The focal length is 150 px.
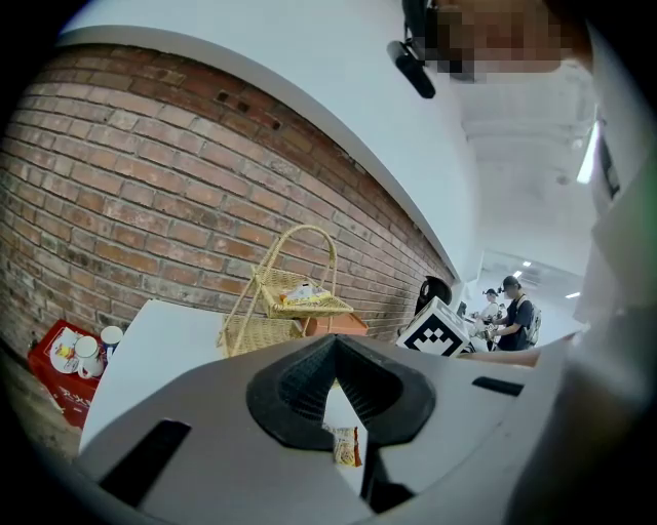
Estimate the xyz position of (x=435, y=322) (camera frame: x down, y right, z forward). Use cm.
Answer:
(7.3, 12.4, 15.7)

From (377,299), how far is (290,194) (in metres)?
0.762

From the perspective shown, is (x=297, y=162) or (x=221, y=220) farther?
(x=297, y=162)

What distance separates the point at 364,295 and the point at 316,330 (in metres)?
0.421

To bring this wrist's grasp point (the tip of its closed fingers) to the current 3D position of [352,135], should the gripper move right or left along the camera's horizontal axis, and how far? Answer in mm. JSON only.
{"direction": "right", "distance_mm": 59}

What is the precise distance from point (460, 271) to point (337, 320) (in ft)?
7.023

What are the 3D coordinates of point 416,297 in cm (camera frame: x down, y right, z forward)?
(33.9, 79.3, 131.6)

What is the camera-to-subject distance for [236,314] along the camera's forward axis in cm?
46.1

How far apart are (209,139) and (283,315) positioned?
0.498 metres

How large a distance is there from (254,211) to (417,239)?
1.056 m

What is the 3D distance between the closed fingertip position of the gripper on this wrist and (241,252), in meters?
0.435

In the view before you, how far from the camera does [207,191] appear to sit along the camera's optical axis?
0.335 m

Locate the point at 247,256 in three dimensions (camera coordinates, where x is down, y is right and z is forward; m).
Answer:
(-0.015, -0.258, 0.446)

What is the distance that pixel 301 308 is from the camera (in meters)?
0.205

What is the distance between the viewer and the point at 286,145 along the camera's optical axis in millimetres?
417

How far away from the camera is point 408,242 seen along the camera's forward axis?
37.93 inches

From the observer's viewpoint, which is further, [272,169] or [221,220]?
[272,169]

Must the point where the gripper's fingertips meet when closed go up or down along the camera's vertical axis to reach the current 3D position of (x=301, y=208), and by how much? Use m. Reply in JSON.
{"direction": "up", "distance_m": 0.235}

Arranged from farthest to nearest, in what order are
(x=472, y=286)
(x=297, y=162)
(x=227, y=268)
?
(x=472, y=286)
(x=297, y=162)
(x=227, y=268)

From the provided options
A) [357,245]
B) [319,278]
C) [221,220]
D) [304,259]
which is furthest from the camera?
[357,245]

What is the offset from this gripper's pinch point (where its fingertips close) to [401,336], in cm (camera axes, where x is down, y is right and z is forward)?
(4.0, 8.0, 6.2)

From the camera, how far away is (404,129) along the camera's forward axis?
0.506m

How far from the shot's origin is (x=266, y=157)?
39.6cm

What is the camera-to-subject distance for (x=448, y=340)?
146 mm

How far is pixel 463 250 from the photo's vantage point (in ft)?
5.246

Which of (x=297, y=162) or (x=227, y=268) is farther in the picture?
(x=297, y=162)

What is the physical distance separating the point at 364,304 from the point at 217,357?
739mm
